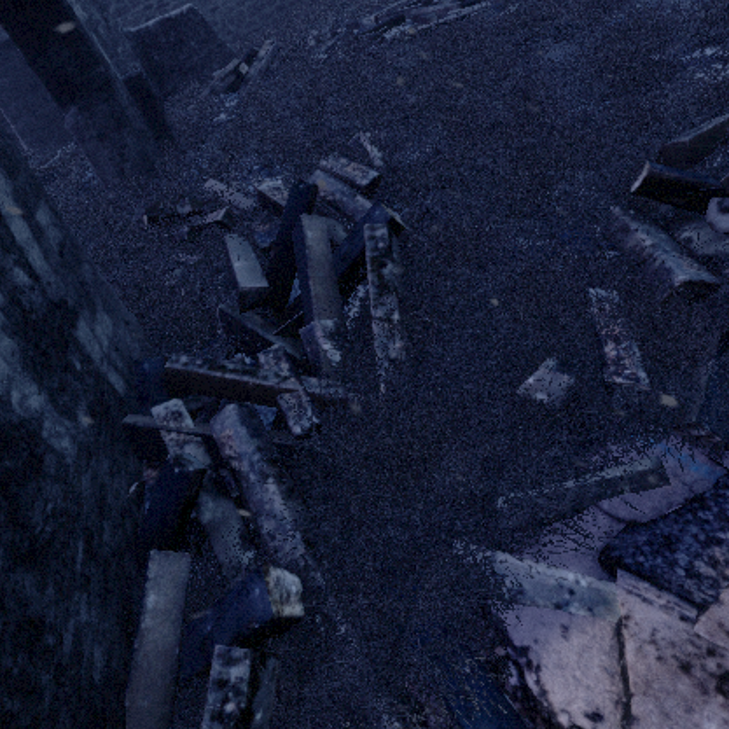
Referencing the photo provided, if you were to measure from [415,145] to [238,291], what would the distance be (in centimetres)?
302

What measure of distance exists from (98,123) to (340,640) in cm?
733

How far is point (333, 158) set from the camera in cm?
562

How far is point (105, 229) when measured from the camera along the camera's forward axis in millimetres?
6352

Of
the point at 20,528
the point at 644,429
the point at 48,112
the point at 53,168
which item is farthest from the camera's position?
the point at 48,112

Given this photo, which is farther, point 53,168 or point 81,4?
point 53,168

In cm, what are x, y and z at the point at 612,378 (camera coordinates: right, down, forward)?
(112, 6, 276)

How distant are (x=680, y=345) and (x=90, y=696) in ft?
9.59

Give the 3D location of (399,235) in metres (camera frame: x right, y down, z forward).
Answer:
(0.23, -0.97, 4.19)

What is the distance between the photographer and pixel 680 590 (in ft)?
7.34

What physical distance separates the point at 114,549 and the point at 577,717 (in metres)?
1.95

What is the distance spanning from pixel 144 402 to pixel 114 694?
5.99 feet

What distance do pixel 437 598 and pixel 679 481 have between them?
114cm

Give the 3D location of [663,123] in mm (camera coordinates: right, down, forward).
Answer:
(2231, -1844, 4513)

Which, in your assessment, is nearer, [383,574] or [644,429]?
[383,574]

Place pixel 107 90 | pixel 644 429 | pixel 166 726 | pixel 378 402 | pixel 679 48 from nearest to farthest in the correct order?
1. pixel 166 726
2. pixel 644 429
3. pixel 378 402
4. pixel 679 48
5. pixel 107 90

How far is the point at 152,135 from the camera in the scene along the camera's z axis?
796 centimetres

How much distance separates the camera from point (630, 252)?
3.37m

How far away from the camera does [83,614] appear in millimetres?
2060

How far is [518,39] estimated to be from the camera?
6872 millimetres

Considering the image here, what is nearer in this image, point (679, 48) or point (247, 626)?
point (247, 626)

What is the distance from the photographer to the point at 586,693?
83.0 inches

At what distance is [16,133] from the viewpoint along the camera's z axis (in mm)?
12348
